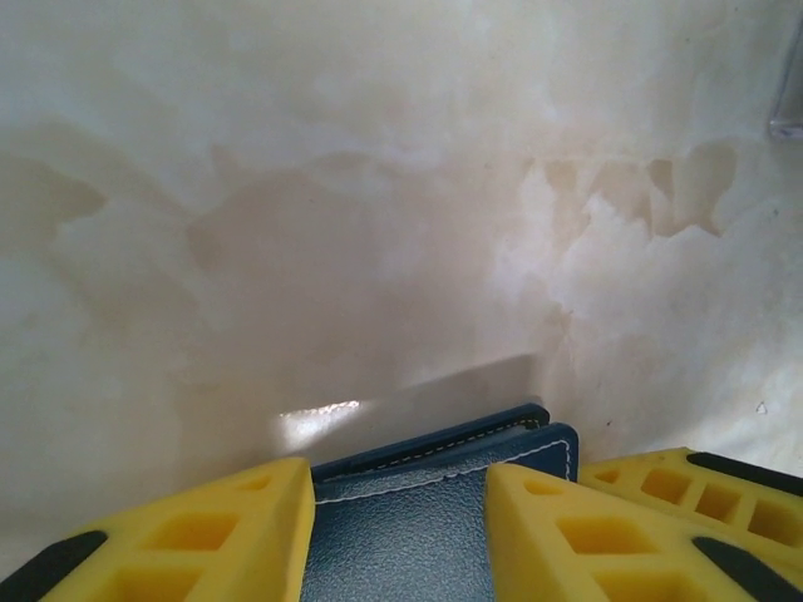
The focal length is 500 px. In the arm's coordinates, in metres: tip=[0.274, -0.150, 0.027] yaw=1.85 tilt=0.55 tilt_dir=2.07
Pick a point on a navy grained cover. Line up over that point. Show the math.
Navy grained cover: at (399, 527)
Where the gripper would land: (371, 456)
Offset right in the image: about 0.004 m
Offset up in the image: about -0.016 m
Image right, in the arm's axes = (cos(yaw), sin(yaw)) = (cos(1.85), sin(1.85)) = (-0.276, 0.961)
Image up, in the arm's axes = (-sin(yaw), cos(yaw)) = (-0.961, -0.276)
Move = offset right * image right + offset up * image up = 0.004 * (-0.276, 0.961) + (-0.016) * (-0.961, -0.276) = (0.014, 0.008) m
New position = tip + move = (0.274, -0.150) + (0.014, 0.008) = (0.288, -0.142) m
Length of the move = sqrt(0.014^2 + 0.008^2) = 0.016 m
Lined up before the move (within 0.02 m)? 0.016 < 0.02, so yes
